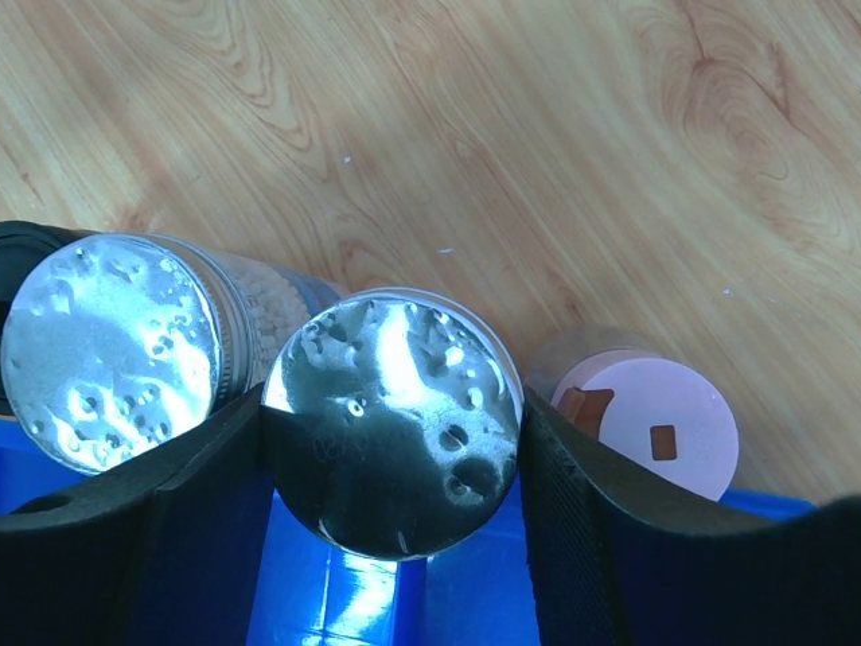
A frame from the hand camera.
[request] distance from camera to the silver-lidded jar located at x=393, y=386? Tell me briefly.
[reply] 12 cm or so.
[request] Do you know how wide the silver-lidded jar located at x=393, y=386 is? Tell me briefly.
[reply] Approximately 5 cm.
[request] Estimate the distance between the camera and the blue plastic tray located at x=342, y=599. Tell me briefly.
[reply] I'd say 27 cm.
